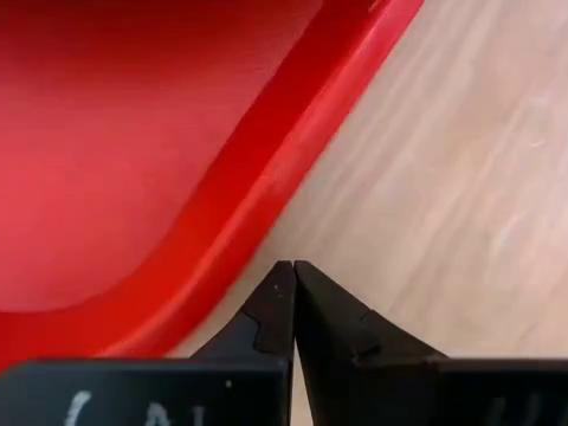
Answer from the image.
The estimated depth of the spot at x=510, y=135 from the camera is 133 mm.
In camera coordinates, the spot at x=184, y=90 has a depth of 111 mm.
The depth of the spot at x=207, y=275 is 95 mm.
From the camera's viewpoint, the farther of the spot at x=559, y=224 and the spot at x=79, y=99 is the spot at x=559, y=224.
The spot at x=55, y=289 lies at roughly 104 mm from the camera.
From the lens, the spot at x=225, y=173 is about 106 mm away.
